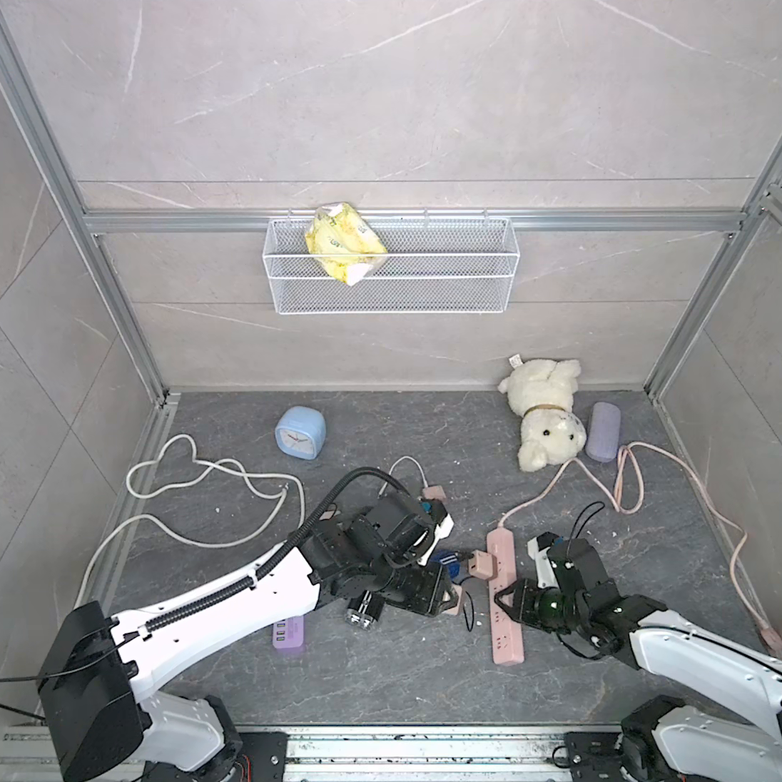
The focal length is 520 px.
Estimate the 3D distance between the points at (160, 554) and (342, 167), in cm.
76.6
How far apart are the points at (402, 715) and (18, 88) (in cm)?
109.8
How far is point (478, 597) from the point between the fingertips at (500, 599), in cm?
4.5
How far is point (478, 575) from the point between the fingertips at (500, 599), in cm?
5.4
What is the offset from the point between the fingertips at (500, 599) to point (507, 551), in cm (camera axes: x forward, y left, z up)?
4.0, -2.2, 7.2
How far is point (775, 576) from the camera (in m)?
0.918
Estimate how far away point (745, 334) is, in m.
0.984
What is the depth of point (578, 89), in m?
0.789
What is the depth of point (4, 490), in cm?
78.0
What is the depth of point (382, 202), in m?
0.922
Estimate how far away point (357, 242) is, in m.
0.892
